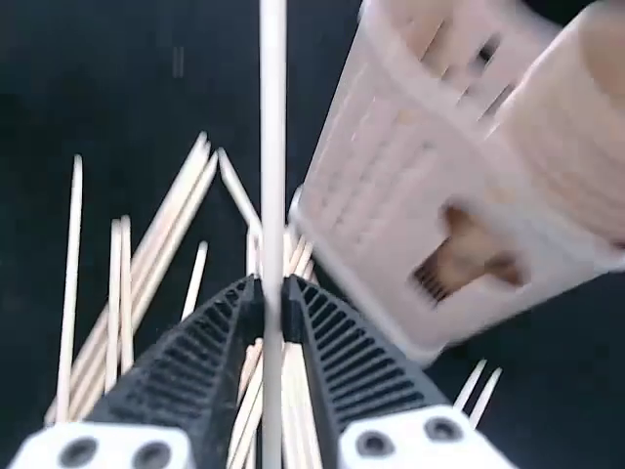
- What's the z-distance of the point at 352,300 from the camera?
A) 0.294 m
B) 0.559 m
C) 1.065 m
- A
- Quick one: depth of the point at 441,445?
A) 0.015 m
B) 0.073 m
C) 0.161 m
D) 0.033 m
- B
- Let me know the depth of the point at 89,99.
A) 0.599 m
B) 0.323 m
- B
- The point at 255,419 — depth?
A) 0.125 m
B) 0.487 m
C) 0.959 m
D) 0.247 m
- D
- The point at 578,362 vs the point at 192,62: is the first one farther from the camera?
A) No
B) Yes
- A
